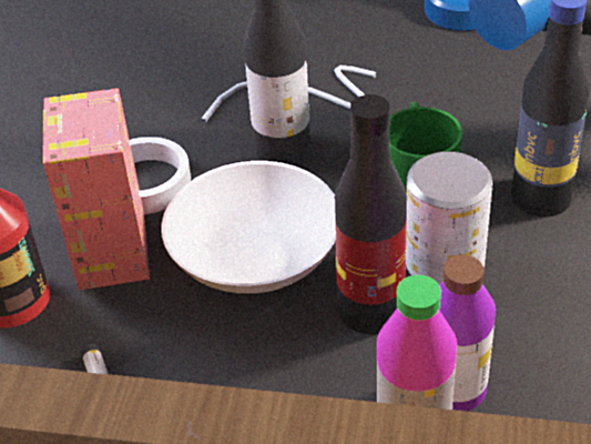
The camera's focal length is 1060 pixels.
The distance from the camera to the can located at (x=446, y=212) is 35.4 in.
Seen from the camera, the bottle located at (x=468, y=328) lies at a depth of 31.6 in.
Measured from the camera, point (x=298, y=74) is 40.8 in away.
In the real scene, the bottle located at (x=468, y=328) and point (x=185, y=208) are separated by 13.2 in, point to point.
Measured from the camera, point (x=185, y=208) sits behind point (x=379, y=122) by 9.0 in.
